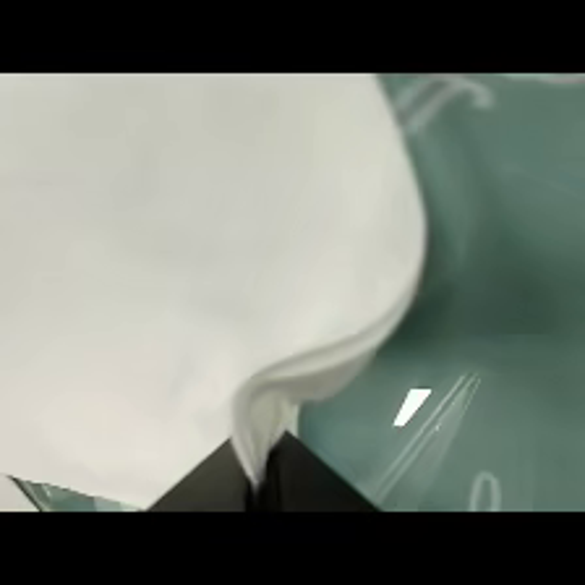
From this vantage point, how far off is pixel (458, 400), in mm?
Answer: It's roughly 166 mm from the lens.
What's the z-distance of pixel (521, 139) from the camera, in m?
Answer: 0.121 m or so.
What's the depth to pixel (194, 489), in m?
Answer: Roughly 0.141 m.
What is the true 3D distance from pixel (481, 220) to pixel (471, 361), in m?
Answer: About 0.040 m apart.
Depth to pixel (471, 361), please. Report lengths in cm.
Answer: Estimated at 15.6 cm.
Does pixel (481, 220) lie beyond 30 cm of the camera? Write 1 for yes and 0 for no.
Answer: 0
